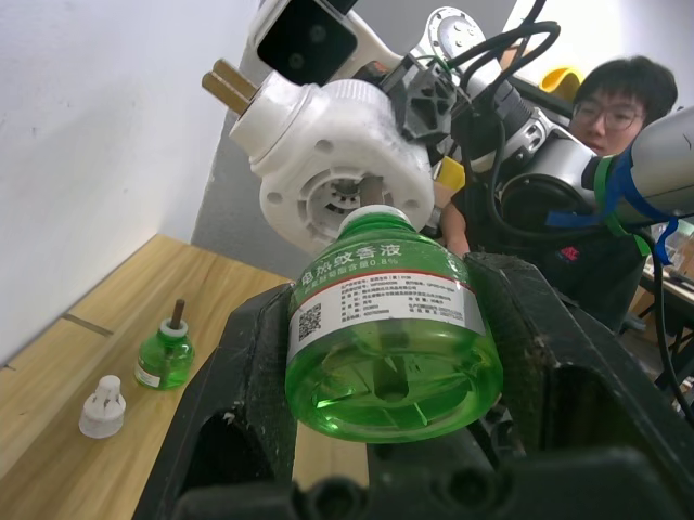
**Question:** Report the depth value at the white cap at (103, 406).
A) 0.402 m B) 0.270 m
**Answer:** B

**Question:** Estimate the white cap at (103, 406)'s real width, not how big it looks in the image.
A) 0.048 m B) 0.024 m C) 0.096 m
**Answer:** B

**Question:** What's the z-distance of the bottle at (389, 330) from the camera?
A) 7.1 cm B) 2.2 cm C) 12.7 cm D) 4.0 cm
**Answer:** A

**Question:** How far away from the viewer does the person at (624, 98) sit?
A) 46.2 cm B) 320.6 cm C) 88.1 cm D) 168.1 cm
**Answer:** C

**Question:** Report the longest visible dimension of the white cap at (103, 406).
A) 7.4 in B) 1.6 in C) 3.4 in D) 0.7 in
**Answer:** B

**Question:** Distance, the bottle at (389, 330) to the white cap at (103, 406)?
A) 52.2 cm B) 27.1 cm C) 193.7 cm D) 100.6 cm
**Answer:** B

